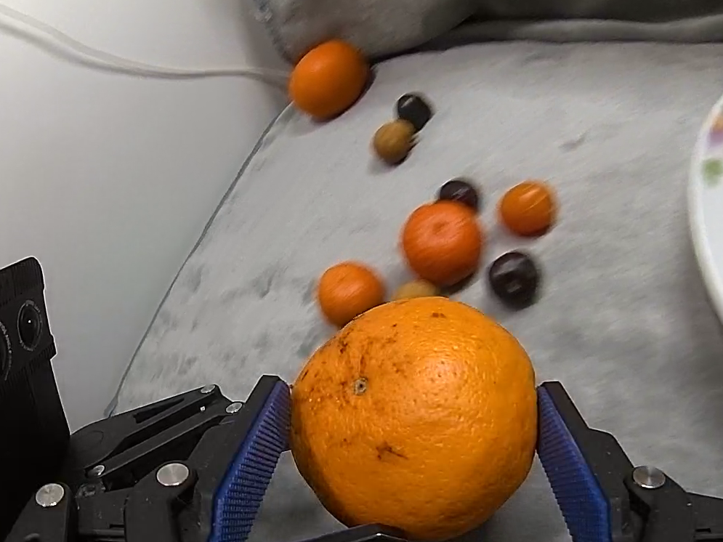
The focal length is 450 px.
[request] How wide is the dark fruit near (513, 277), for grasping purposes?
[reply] 0.024 meters
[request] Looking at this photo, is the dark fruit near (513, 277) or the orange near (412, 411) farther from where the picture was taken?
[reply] the dark fruit
